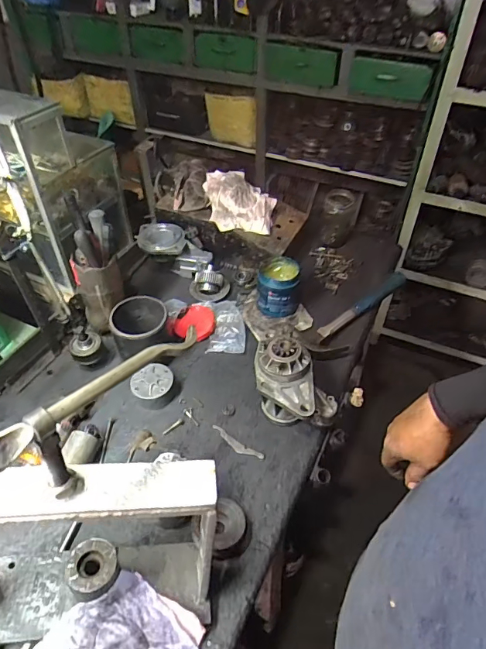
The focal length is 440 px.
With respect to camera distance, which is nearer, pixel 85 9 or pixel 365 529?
pixel 365 529

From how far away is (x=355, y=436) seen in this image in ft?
5.823

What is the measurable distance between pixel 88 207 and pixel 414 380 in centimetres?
141.7

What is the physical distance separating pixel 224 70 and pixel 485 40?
930mm

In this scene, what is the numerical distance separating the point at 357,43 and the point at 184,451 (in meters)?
1.390

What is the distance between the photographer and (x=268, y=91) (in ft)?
5.405

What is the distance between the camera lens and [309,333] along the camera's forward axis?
0.922 meters

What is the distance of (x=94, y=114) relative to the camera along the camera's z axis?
2116 mm

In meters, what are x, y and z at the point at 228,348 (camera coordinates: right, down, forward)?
(-0.030, 0.049, 0.911)

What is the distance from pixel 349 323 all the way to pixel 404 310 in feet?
3.244

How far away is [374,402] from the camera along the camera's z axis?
1810mm

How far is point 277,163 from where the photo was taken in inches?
75.30

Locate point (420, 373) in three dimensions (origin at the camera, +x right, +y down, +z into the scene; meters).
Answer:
(0.734, 0.203, 1.820)

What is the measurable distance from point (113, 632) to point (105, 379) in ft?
1.201

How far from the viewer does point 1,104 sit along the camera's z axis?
0.783 metres

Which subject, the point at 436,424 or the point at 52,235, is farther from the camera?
the point at 52,235

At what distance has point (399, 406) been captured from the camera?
5.887ft

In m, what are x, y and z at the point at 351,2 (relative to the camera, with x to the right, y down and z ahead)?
(0.348, -1.030, 1.409)

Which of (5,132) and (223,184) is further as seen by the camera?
(223,184)

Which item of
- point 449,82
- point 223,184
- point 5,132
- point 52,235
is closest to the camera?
point 5,132

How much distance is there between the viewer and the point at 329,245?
111.7 centimetres

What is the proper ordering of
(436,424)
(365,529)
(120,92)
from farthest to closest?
1. (120,92)
2. (365,529)
3. (436,424)

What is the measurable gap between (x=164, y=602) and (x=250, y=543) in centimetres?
14.8
